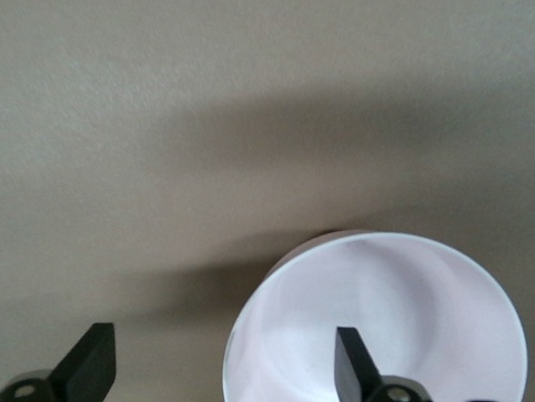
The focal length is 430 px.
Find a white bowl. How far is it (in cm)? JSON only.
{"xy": [437, 322], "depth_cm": 20.3}
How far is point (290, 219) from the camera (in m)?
0.203
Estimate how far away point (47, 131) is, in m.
0.195
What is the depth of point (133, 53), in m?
0.189
